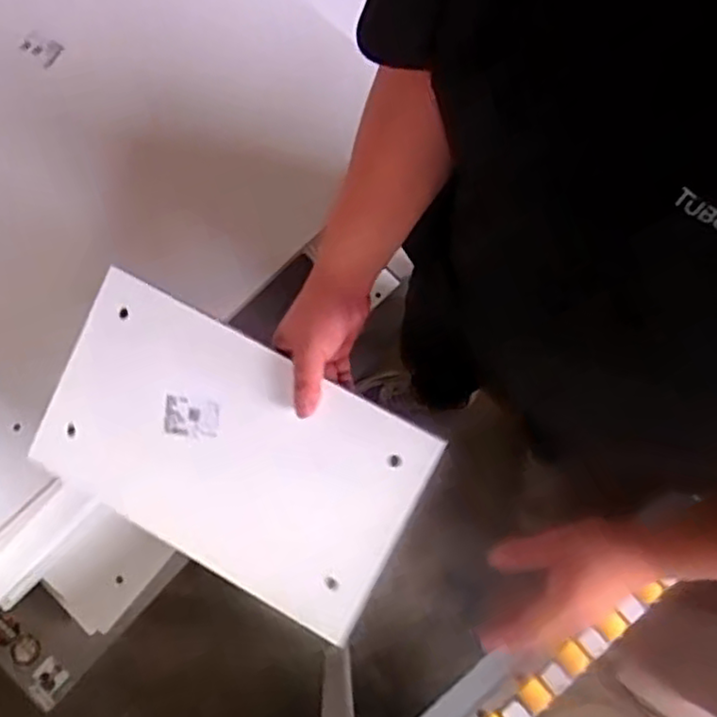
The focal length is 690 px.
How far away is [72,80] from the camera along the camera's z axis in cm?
150.8

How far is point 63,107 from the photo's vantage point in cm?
153.5

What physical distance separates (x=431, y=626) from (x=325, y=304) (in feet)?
3.25

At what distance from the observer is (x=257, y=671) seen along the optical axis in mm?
1559

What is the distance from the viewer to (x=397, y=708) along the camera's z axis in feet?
4.30

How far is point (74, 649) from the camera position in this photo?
3.469 ft

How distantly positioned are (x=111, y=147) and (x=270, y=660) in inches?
49.52

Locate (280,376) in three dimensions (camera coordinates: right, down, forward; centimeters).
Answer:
(-7.4, 1.8, 65.6)

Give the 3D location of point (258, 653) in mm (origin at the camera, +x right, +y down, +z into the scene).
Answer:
(-230, 673, 1568)

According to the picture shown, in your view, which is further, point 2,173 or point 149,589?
point 2,173

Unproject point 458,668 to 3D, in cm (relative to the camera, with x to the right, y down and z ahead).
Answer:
(19.8, 61.2, 135.5)

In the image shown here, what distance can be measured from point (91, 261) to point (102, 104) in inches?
15.90

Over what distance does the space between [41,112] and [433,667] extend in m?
1.45

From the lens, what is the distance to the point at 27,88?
148.6cm

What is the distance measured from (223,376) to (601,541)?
0.37 meters

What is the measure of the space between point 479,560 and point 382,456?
2.987 feet

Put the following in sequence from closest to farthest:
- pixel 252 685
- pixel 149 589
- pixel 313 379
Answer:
1. pixel 313 379
2. pixel 149 589
3. pixel 252 685

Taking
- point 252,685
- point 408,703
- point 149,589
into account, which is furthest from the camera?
point 252,685

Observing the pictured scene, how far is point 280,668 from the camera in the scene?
1543mm

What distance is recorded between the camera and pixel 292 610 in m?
0.65

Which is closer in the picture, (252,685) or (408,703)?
(408,703)

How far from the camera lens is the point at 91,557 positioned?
3.253ft
